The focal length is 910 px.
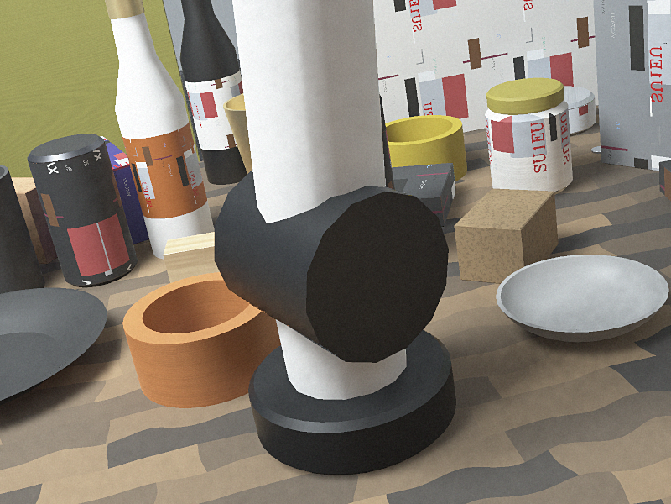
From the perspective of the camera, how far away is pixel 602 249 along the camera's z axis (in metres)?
0.70

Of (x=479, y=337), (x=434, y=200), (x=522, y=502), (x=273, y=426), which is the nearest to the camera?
(x=522, y=502)

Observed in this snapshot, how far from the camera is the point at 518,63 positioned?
3.309 feet

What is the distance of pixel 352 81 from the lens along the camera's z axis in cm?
44.8

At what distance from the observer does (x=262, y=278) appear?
481 millimetres

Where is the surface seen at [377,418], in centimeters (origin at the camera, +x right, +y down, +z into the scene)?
(2.3, 8.9, 48.7)

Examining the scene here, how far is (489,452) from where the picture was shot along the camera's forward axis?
49.9 centimetres

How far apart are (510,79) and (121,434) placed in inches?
24.74

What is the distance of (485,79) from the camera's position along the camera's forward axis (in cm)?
101.0

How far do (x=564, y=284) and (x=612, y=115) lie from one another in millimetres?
265

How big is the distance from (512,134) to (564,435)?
35.5 centimetres

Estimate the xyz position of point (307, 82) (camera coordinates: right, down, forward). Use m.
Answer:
(-0.014, -0.082, 0.441)

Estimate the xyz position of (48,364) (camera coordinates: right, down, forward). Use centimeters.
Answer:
(-21.1, 8.2, 67.1)

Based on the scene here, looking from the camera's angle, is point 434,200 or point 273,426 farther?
point 434,200

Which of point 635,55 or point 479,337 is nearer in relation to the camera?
point 479,337

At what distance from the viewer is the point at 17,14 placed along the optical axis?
106.42 inches

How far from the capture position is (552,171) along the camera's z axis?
0.80 meters

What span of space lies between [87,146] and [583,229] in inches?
16.33

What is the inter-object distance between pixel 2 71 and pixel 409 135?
2148mm

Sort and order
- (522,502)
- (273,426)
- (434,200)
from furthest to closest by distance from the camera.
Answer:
(434,200) > (273,426) > (522,502)

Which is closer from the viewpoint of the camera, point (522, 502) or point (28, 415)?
point (522, 502)

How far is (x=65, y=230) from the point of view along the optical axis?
0.78 m

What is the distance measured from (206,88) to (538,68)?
0.37 m
